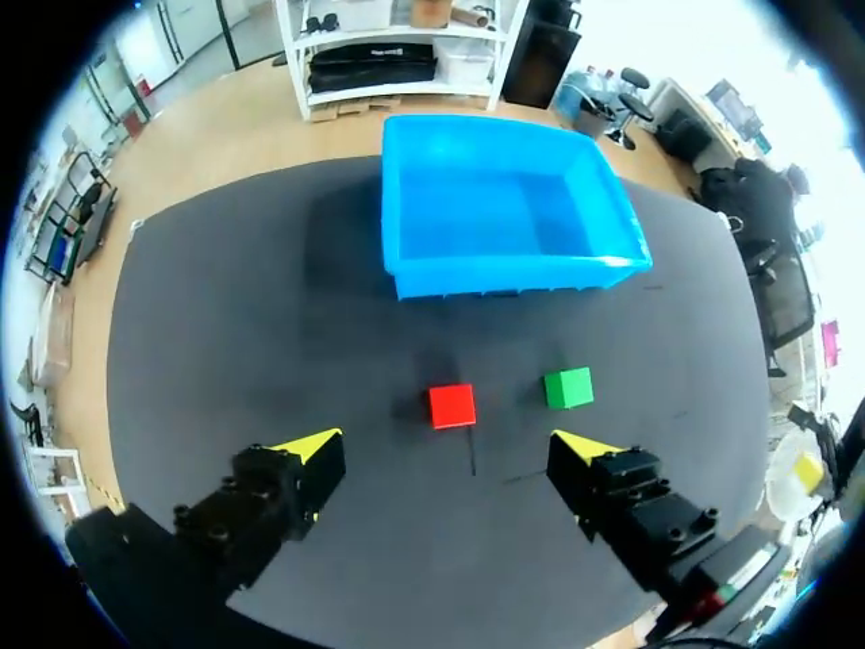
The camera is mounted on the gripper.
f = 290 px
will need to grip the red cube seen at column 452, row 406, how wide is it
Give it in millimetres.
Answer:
Close to 34 millimetres.
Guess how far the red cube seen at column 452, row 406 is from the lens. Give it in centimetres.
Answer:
The camera is 19.5 centimetres from the red cube seen at column 452, row 406.
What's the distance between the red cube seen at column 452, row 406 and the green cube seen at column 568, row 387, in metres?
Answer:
Roughly 0.094 metres.
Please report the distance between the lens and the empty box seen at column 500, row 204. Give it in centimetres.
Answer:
Looks like 27.3 centimetres.
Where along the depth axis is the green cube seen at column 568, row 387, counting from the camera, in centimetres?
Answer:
Roughly 20.8 centimetres.
